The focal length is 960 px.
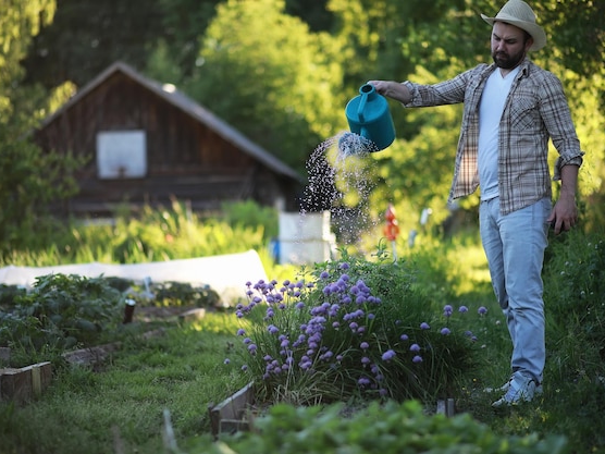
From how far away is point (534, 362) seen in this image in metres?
4.55

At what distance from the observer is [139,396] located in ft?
16.2

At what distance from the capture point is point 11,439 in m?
3.87

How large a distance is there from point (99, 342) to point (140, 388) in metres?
1.28

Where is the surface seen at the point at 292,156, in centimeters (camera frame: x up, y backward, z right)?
(251, -3407, -37)

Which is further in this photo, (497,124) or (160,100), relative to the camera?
(160,100)

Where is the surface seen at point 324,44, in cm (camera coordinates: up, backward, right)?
(622, -3259, 76)

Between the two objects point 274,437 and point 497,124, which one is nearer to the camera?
point 274,437

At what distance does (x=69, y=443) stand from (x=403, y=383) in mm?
1573

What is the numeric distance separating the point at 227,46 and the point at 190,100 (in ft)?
10.5

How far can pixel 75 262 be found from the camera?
10.6m

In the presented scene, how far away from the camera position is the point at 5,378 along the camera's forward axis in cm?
470

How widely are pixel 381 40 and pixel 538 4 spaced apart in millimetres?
21846

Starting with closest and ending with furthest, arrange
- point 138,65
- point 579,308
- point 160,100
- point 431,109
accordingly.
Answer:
point 579,308, point 431,109, point 160,100, point 138,65

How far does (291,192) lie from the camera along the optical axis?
32.2 metres

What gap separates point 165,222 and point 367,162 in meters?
8.30

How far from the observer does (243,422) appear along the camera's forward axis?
12.4 ft

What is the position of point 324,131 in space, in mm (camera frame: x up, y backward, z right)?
(2997, -29980, 698)

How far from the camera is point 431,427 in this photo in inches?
115

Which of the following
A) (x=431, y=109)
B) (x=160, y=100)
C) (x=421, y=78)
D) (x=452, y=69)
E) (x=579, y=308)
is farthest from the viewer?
(x=160, y=100)

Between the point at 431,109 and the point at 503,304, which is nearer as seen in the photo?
the point at 503,304

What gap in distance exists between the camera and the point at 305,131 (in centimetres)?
3269

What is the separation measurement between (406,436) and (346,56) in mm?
28789
